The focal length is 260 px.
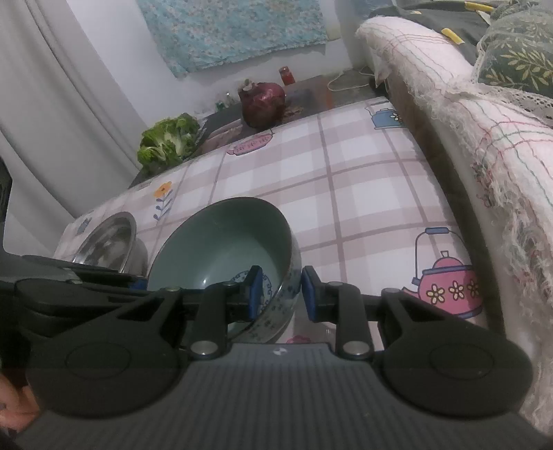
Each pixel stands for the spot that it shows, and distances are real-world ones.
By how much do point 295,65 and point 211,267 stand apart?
1874 mm

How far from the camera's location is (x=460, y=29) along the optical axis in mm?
262

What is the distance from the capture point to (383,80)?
360mm

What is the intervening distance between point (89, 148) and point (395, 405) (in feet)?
6.036

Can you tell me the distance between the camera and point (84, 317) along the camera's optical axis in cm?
7.4

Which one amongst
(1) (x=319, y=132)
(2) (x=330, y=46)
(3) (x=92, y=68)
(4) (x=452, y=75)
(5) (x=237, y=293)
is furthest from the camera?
(2) (x=330, y=46)

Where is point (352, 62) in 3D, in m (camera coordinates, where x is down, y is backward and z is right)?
(-1.100, -1.620, 0.534)

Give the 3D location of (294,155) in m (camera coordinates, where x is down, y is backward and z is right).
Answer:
(-0.067, -0.300, 0.018)

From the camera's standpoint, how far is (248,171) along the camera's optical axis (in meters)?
0.318

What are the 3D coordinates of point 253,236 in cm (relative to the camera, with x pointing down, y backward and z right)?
(1.7, -18.7, -1.9)

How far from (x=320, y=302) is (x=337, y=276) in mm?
91

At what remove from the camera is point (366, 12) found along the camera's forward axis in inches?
45.41

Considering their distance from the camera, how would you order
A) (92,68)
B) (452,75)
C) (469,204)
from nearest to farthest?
(469,204)
(452,75)
(92,68)

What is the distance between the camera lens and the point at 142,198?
406mm

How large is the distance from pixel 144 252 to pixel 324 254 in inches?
8.13

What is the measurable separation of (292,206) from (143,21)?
2181 millimetres

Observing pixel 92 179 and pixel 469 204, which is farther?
pixel 92 179

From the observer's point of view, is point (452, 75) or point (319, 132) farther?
point (319, 132)

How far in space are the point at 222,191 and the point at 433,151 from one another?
0.245 metres

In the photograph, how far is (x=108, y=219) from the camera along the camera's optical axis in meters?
0.297

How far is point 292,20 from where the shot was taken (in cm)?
141.0

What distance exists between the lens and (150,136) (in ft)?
1.872

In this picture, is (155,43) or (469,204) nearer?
(469,204)
